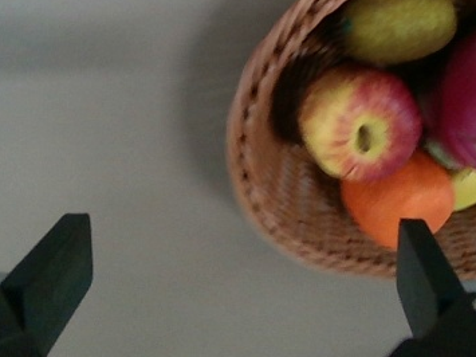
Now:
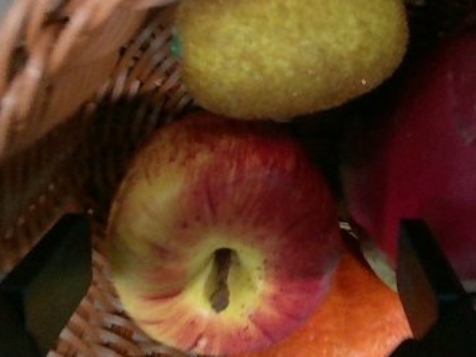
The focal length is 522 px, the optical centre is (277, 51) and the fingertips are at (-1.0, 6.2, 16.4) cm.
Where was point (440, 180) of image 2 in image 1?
[471, 90]
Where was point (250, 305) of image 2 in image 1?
[377, 152]
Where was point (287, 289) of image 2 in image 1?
[396, 144]
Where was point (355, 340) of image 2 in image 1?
[423, 185]
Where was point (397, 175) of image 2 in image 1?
[449, 91]
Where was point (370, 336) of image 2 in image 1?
[430, 184]
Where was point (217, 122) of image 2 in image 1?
[362, 64]
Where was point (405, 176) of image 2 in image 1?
[454, 91]
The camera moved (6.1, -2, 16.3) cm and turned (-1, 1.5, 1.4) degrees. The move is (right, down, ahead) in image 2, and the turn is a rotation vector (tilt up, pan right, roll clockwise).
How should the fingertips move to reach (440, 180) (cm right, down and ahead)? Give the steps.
In image 1: (471, 90)
Lens distortion: small
Corrected for the turn = (471, 90) rotated by (1, -1.5, -1.4) degrees = (456, 76)
Parallax in y = 76 - 180 = -104 px
Pixels from centre = 76 - 51 = 25 px
Depth = (focal length * move down - pixels from centre * move ahead) / parallax = (522 * (-2) - 25 * 16.3) / (-104) = (-1044 - 407.5) / (-104) = -1451.5 / (-104) = 14.0 cm
Right of the camera = (x - centre x) * depth / focal length = (440 - 277) * 14.0 / 522 = 4.4 cm
Down from the camera = (y - centre y) * depth / focal length = (180 - 51) * 14.0 / 522 = 3.5 cm
From the fingertips = (right, down, depth) - fingertips = (4.4, 3.5, 14.0) - (-1.0, 6.2, 16.4) = (5.4, -2.7, -2.4) cm
Between the fingers? no
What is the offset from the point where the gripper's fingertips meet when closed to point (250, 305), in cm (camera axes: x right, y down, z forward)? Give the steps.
In image 1: (377, 152)
Lens distortion: small
Corrected for the turn = (377, 152) rotated by (1, -1.5, -1.4) degrees = (365, 140)
Parallax in y = 140 - 305 = -165 px
Pixels from centre = 140 - 51 = 89 px
Depth = (focal length * move down - pixels from centre * move ahead) / parallax = (522 * (-2) - 89 * 16.3) / (-165) = (-1044 - 1450.7) / (-165) = -2494.7 / (-165) = 15.1 cm
Right of the camera = (x - centre x) * depth / focal length = (250 - 277) * 15.1 / 522 = -0.8 cm
Down from the camera = (y - centre y) * depth / focal length = (305 - 51) * 15.1 / 522 = 7.3 cm
From the fingertips = (right, down, depth) - fingertips = (-0.8, 7.3, 15.1) - (-1.0, 6.2, 16.4) = (0.2, 1.1, -1.3) cm
Between the fingers? maybe
